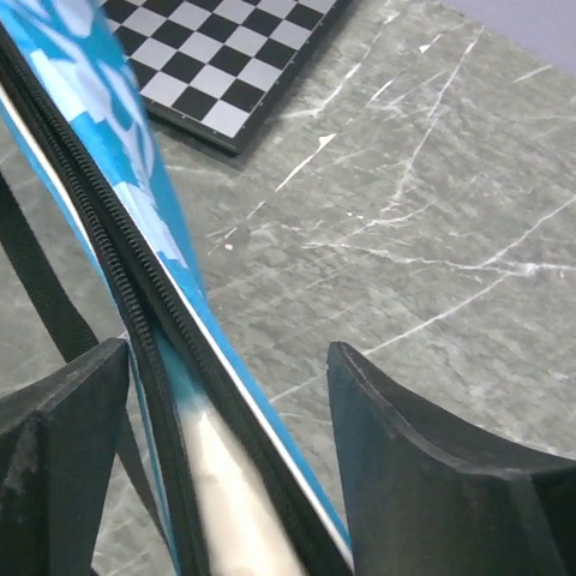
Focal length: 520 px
Prompt: How long is a straight line from the fingertips to the bag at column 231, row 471?
Response: roughly 1.3 inches

